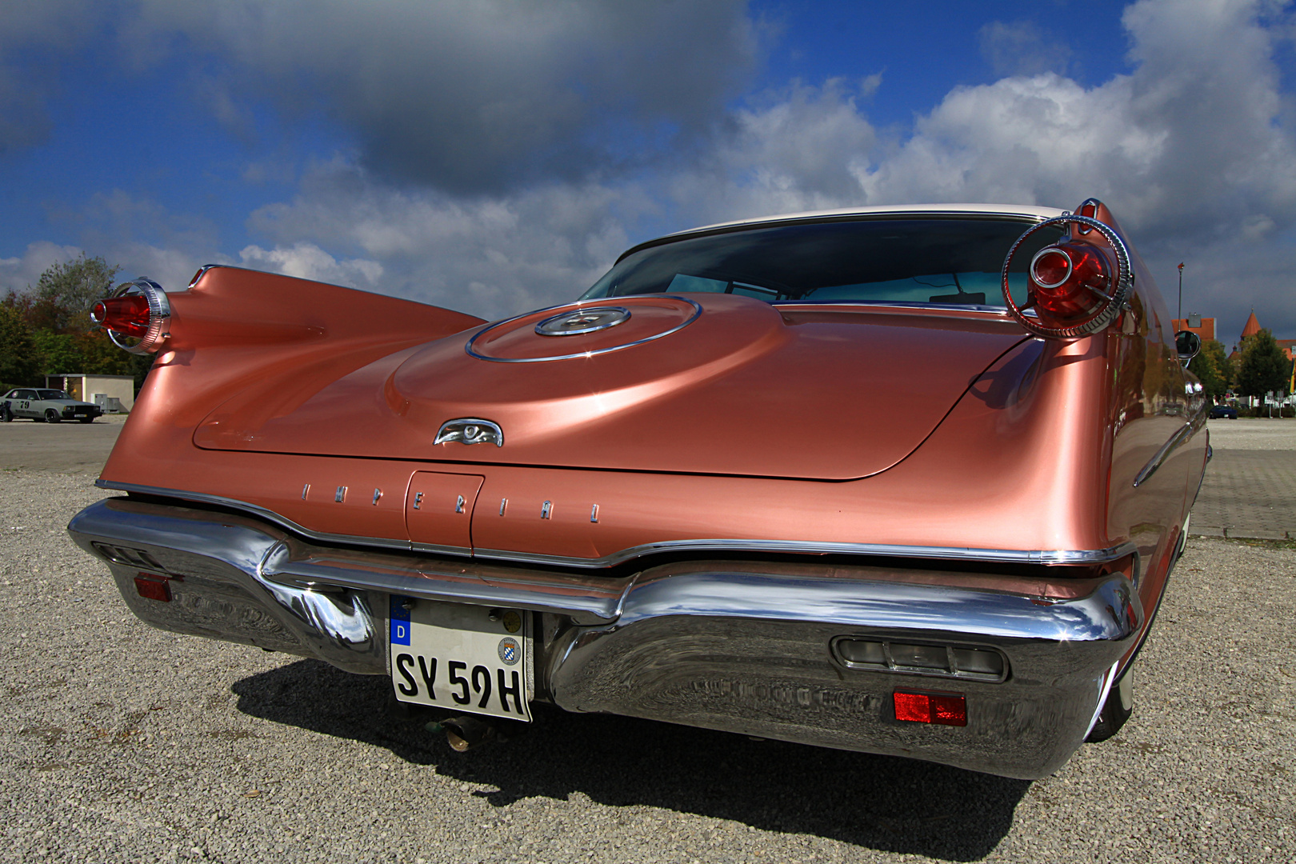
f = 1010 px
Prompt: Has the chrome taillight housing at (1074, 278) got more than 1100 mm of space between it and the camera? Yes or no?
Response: yes

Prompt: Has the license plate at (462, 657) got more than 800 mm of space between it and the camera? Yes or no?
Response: yes

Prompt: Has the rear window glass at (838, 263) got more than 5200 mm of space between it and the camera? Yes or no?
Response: no

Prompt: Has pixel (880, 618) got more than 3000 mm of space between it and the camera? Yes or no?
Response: no

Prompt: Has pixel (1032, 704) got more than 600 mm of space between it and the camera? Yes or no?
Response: yes

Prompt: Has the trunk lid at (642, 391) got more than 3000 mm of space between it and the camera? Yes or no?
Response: no

